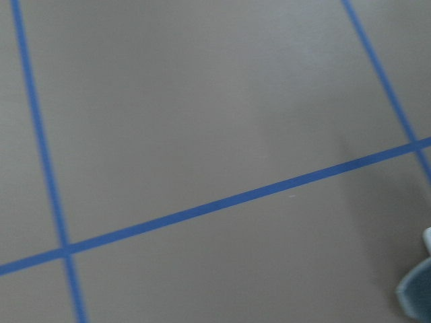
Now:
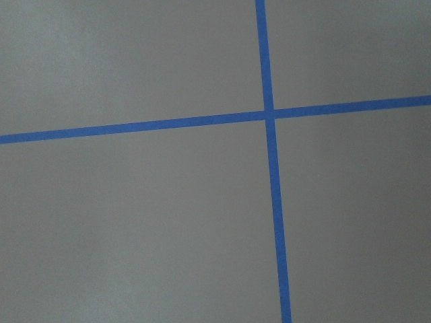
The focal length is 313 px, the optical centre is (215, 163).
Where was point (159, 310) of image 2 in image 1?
out of view
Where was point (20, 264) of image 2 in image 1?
out of view
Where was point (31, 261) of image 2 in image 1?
out of view
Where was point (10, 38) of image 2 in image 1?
out of view
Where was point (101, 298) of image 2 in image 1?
out of view
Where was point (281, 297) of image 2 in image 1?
out of view
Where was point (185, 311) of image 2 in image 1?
out of view
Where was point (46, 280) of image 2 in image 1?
out of view
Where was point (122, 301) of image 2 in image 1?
out of view
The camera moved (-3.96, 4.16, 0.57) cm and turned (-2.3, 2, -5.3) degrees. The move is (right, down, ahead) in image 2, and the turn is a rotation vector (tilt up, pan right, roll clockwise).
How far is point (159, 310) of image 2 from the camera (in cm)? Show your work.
In image 1: out of view, so can't triangulate
Depth by eye ≈ 34.0 cm
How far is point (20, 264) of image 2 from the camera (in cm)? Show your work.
In image 1: out of view, so can't triangulate
Depth by eye ≈ 35.6 cm
